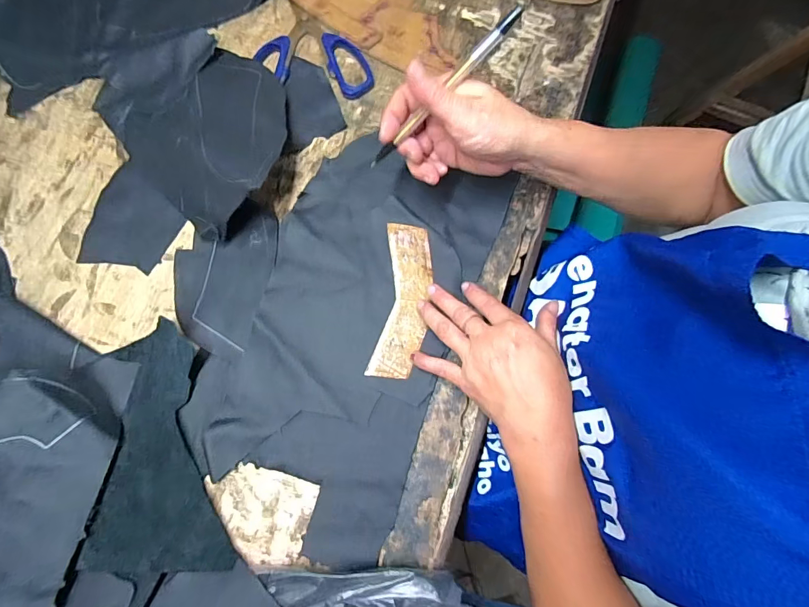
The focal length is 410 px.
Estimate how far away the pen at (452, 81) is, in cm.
29.1
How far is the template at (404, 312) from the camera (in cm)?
36.9
